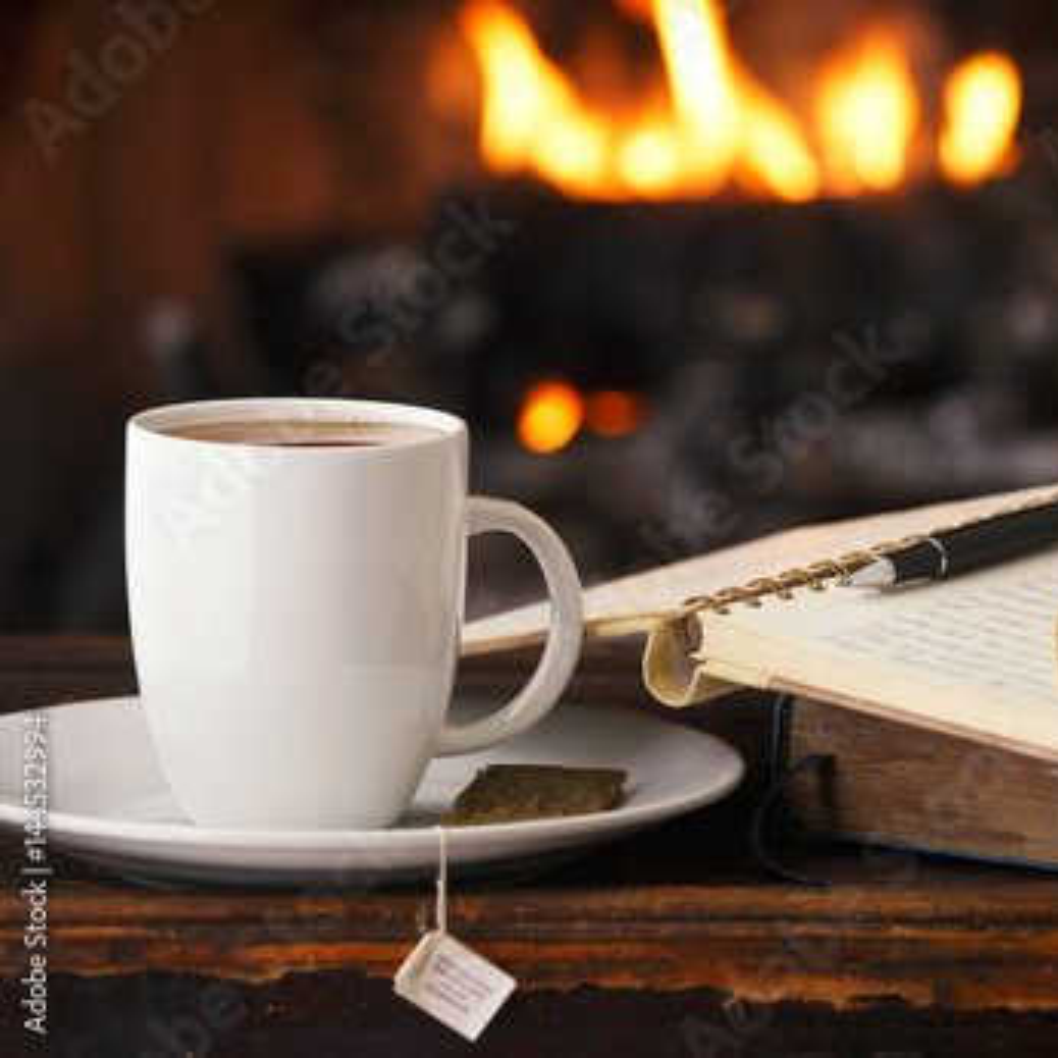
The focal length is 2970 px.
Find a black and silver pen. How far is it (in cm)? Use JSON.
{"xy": [1050, 524], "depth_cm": 80.8}
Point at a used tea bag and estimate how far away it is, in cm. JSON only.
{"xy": [533, 793], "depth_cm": 74.4}
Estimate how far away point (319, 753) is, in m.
0.712
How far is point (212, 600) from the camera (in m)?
0.705
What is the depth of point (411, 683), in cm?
72.2
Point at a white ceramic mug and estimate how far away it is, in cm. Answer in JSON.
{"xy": [316, 606], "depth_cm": 70.3}
